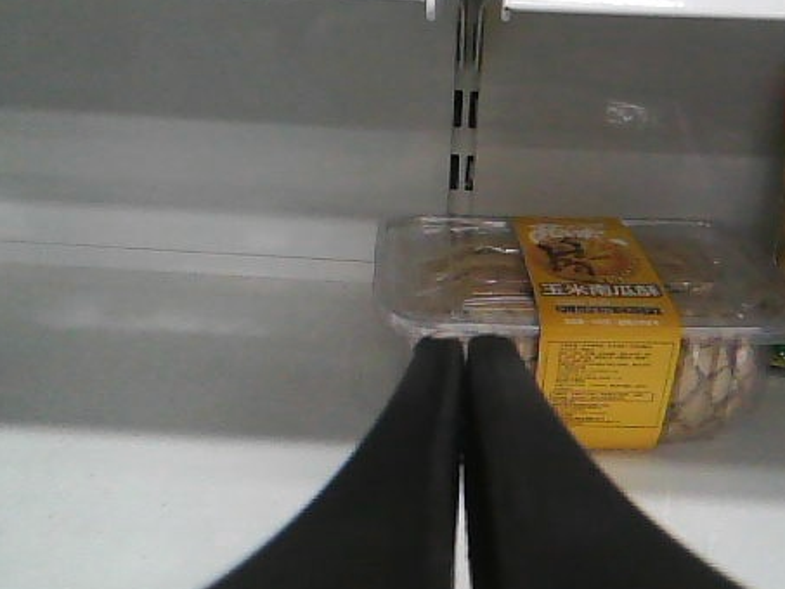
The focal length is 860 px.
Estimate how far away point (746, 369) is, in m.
0.459
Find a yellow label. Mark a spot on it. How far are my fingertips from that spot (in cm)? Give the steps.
Where the fingertips would meet: at (465, 400), depth ~ 12.0 cm
Yellow label: at (609, 343), depth ~ 43.3 cm
Forward = object depth - fingertip depth = 43.3 - 12.0 = 31.3 cm
Right of the fingertips ~ 7.3 cm
Down from the fingertips ~ 5.0 cm
Total distance = sqrt(forward**2 + right**2 + down**2) = sqrt(31.3**2 + 7.3**2 + 5.0**2) = 32.5 cm
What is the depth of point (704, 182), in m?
0.630
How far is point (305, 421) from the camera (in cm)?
49.6
